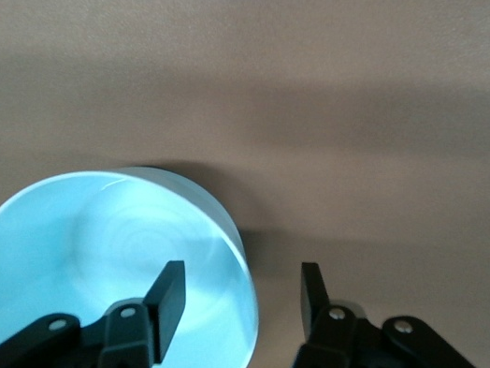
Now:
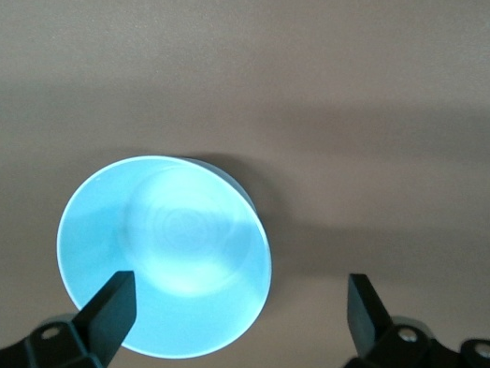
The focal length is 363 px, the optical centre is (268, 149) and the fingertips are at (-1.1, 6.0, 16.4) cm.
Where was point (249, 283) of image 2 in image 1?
[235, 314]
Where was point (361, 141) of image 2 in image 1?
[355, 132]
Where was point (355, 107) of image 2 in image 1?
[348, 87]
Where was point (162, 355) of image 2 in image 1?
out of view
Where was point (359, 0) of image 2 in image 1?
out of view
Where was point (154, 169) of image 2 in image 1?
[105, 184]
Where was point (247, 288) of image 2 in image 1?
[234, 321]
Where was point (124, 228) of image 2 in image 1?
[72, 253]
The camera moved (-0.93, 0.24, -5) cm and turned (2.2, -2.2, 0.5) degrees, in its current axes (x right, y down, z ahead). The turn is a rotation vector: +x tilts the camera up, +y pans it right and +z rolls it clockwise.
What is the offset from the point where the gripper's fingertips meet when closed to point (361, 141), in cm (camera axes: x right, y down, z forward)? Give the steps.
Match in image 1: (355, 132)
Lens distortion: small
Corrected for the turn = (355, 132) rotated by (-2.2, 2.2, -0.5) degrees = (370, 145)
Parallax in x = 370 - 361 = 9 px, too small to triangulate
Estimated depth ~ 21.5 cm
Right of the camera = (x - centre x) * depth / focal length = (361 - 268) * 21.5 / 363 = 5.5 cm
Down from the camera = (y - centre y) * depth / focal length = (141 - 149) * 21.5 / 363 = -0.5 cm
From the fingertips = (right, down, depth) - fingertips = (5.5, -0.5, 21.5) - (-1.1, 6.0, 16.4) = (6.6, -6.5, 5.1) cm
Would the fingertips close on that exact spot? no
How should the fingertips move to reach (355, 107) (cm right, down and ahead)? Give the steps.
Match in image 1: (348, 87)
Lens distortion: small
Corrected for the turn = (348, 87) rotated by (-2.2, 2.2, -0.5) degrees = (362, 100)
Parallax in x = 362 - 355 = 7 px, too small to triangulate
Estimated depth ~ 21.2 cm
Right of the camera = (x - centre x) * depth / focal length = (355 - 268) * 21.2 / 363 = 5.1 cm
Down from the camera = (y - centre y) * depth / focal length = (107 - 149) * 21.2 / 363 = -2.5 cm
From the fingertips = (right, down, depth) - fingertips = (5.1, -2.5, 21.2) - (-1.1, 6.0, 16.4) = (6.2, -8.5, 4.8) cm
Would the fingertips close on that exact spot? no
